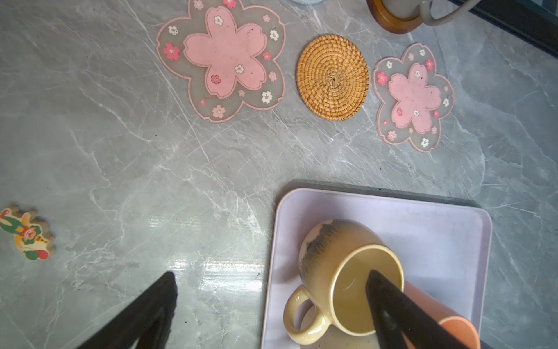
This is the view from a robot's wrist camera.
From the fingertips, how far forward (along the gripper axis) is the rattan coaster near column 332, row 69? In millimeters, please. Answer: 233 mm
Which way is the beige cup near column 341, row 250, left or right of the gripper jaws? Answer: Right
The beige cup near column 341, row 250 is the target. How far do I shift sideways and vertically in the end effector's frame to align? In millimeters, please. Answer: Right 66 mm, then down 59 mm
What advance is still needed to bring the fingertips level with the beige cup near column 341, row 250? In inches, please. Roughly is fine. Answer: 3 in
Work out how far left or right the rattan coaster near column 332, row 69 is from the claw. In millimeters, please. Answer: Right 81 mm
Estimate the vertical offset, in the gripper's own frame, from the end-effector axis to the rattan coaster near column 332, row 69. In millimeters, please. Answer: Up 84 mm
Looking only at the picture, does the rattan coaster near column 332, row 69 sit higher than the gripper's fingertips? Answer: Yes
